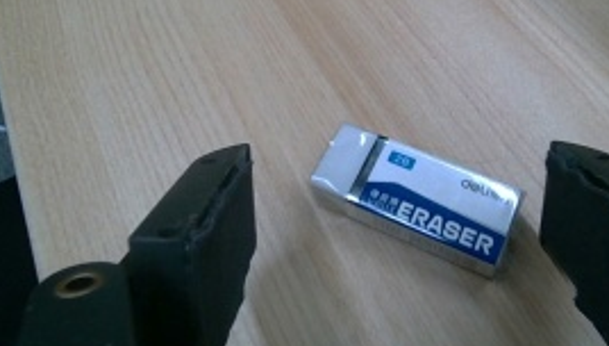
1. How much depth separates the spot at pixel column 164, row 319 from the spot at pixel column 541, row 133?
~4.5 cm
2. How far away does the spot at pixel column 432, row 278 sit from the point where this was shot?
~10.4 cm
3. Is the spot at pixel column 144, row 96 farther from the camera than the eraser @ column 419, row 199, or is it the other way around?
the spot at pixel column 144, row 96
